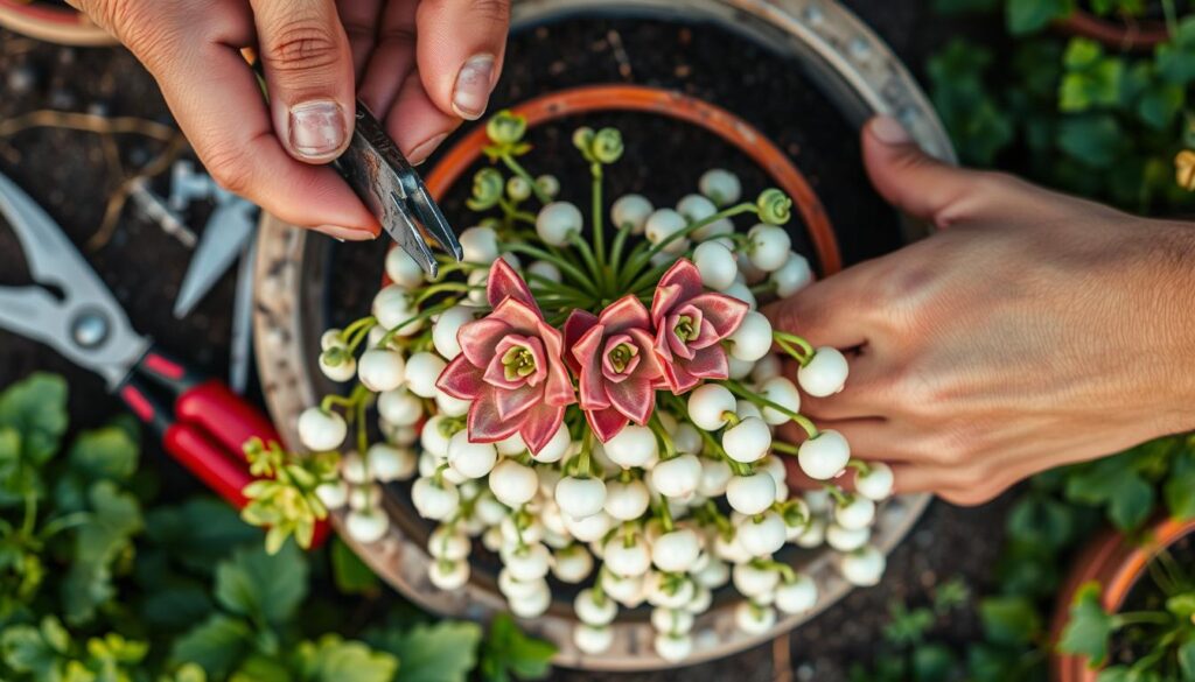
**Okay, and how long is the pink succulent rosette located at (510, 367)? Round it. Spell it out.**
five centimetres

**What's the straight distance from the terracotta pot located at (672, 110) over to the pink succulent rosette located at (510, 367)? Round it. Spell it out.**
seventeen centimetres

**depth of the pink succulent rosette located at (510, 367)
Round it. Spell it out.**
thirty-three centimetres

